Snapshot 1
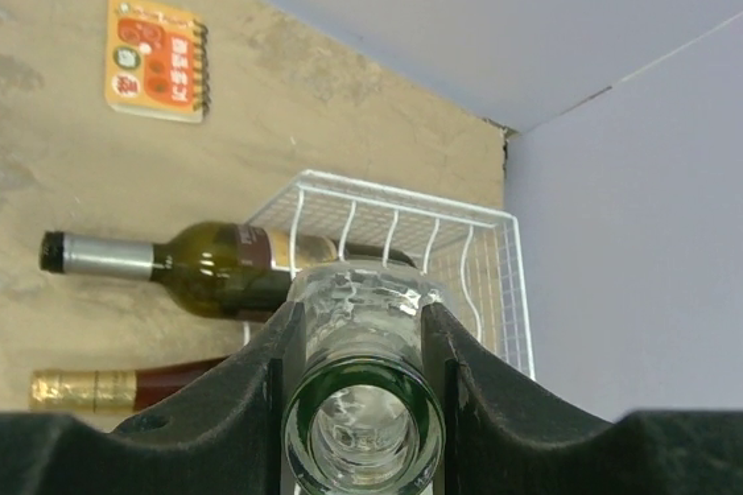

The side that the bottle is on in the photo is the left.
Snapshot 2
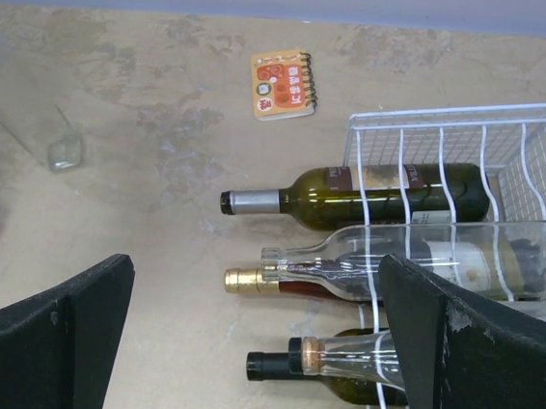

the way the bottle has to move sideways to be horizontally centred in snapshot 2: left.
